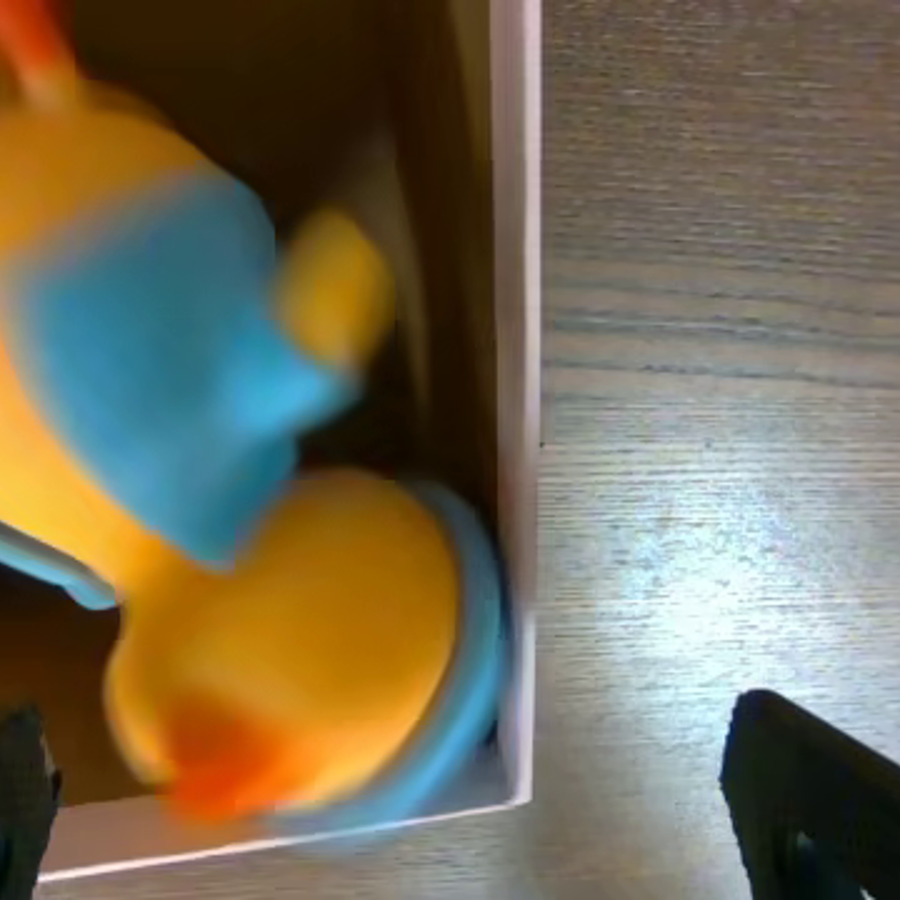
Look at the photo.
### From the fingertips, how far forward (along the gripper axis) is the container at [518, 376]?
0.9 inches

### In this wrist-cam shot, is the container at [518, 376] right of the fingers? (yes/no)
yes

